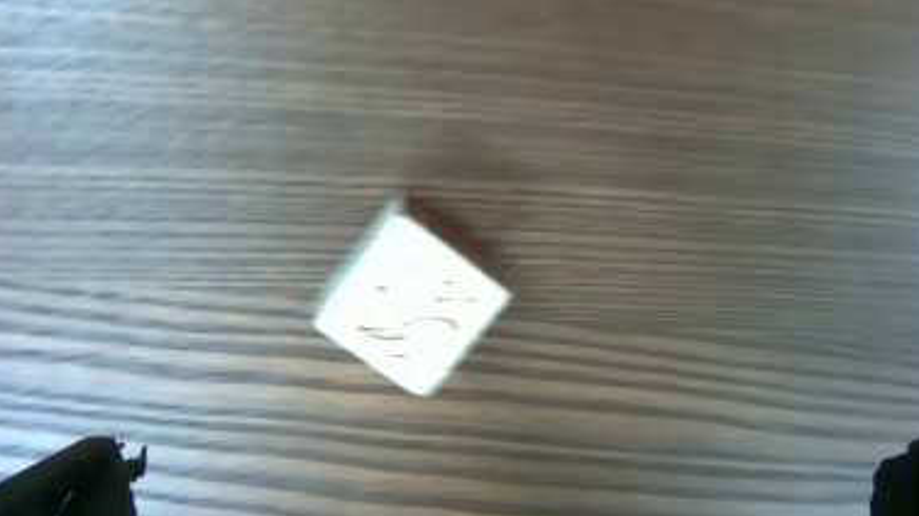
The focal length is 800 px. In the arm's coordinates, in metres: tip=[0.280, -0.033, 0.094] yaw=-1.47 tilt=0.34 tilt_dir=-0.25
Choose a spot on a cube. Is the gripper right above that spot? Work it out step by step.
Cube: pixel (414, 299)
Going straight down, the gripper lands at: (476, 306)
Offset right in the picture: about -0.014 m
Offset up in the picture: about 0.002 m
Picture right, in the arm's axes = (cos(yaw), sin(yaw)) = (cos(-1.47), sin(-1.47)) = (0.101, -0.995)
Picture up, in the arm's axes = (-sin(yaw), cos(yaw)) = (0.995, 0.101)
Move = offset right * picture right + offset up * picture up = -0.014 * (0.101, -0.995) + 0.002 * (0.995, 0.101) = (0.001, 0.014) m
Goal = tip + move = (0.280, -0.033) + (0.001, 0.014) = (0.281, -0.019) m
Distance to move = sqrt(0.001^2 + 0.014^2) = 0.014 m
Lined up (within 0.02 m)? 0.014 < 0.02, so yes
